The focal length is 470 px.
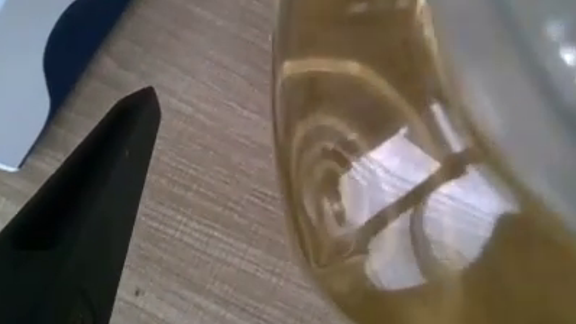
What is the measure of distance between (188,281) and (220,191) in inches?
1.51

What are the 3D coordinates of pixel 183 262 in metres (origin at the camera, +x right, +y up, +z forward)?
(-0.043, -0.041, 0.199)

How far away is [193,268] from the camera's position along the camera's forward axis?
0.20 meters

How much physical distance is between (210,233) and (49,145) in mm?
76

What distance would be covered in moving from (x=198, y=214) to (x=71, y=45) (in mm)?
81

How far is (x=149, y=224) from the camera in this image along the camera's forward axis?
198 mm

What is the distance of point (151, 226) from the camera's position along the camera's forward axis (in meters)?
0.20

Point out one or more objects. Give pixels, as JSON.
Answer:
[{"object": "bottle", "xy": [497, 128]}]

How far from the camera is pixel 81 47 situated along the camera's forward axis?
17.8cm

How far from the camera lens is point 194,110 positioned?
0.660 feet

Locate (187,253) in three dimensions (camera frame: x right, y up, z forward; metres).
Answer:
(-0.041, -0.037, 0.199)

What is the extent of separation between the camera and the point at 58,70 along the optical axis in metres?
0.17

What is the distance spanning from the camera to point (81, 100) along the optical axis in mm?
201

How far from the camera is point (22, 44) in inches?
5.81

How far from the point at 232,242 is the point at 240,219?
0.01 m
